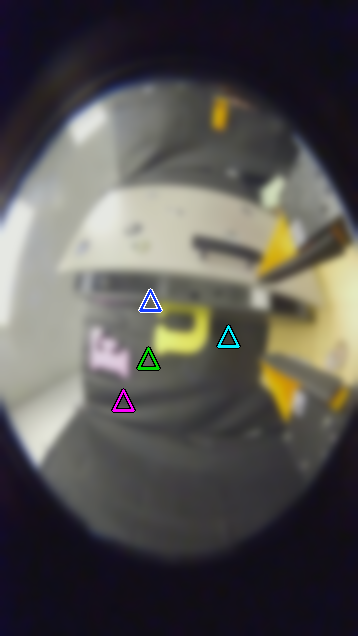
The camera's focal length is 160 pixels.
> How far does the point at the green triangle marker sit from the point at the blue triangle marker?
59.0cm
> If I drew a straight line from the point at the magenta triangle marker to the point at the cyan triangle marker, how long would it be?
84.7cm
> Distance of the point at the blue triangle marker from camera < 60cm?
yes
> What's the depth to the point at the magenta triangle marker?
87.3cm
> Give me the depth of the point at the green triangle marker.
88.7cm
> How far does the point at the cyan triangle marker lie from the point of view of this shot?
86.7cm
